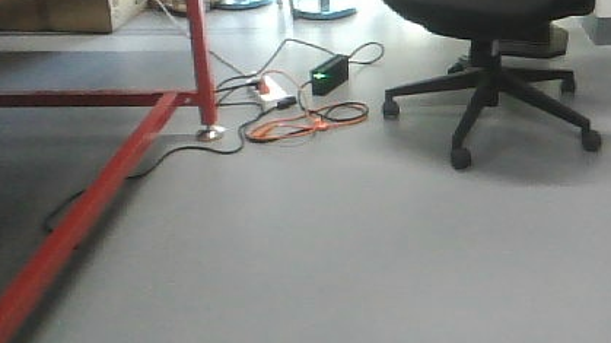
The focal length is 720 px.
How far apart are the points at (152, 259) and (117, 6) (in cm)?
173.2
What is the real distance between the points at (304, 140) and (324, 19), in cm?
121.9
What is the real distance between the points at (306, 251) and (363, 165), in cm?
38.5
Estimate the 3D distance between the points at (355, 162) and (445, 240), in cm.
44.0
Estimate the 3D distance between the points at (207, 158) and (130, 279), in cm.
60.3
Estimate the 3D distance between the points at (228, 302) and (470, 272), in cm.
51.8
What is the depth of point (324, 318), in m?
1.453
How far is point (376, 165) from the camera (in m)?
2.000
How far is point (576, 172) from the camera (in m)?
1.978
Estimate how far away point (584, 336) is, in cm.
138.6
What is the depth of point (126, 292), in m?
1.535
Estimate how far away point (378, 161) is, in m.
2.017
